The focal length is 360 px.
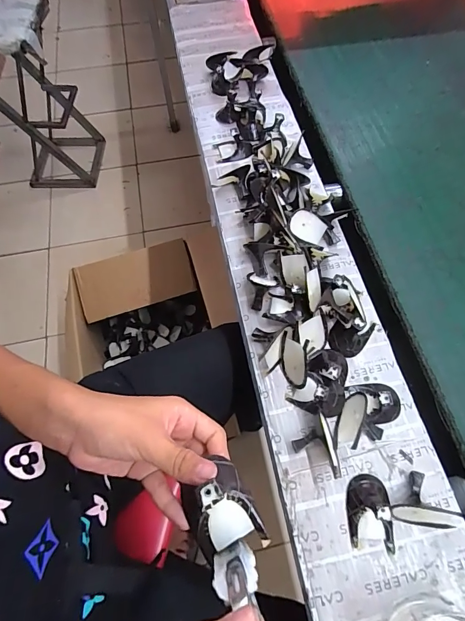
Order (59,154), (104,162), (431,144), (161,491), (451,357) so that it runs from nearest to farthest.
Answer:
(161,491) < (451,357) < (431,144) < (59,154) < (104,162)

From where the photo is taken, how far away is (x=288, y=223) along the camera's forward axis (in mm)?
542

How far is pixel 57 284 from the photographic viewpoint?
61.17 inches

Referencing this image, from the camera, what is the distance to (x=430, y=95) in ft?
2.482

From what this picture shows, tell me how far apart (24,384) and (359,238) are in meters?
0.514

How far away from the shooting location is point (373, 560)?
428mm

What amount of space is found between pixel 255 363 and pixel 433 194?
446 mm

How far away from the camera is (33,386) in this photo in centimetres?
32.4

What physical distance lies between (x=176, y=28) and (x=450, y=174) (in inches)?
28.42

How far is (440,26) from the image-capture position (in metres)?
0.884

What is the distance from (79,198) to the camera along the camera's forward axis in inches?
64.62

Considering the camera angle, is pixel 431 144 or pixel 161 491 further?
pixel 431 144

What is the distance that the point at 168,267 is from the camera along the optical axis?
1.154 m

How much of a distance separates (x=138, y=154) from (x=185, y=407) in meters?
1.650

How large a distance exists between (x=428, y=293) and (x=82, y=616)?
1.920 feet

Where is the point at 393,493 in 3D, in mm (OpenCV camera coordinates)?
(191, 210, 450)

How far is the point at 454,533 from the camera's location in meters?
0.437

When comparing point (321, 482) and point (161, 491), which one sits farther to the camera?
point (321, 482)

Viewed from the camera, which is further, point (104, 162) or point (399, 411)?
point (104, 162)

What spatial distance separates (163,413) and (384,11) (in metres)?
1.176

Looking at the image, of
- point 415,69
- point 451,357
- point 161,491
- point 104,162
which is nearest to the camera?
point 161,491

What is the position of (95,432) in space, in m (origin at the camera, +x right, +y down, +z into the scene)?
(-0.107, 0.092, 0.300)

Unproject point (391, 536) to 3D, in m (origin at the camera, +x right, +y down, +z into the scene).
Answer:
(0.180, 0.249, 0.435)
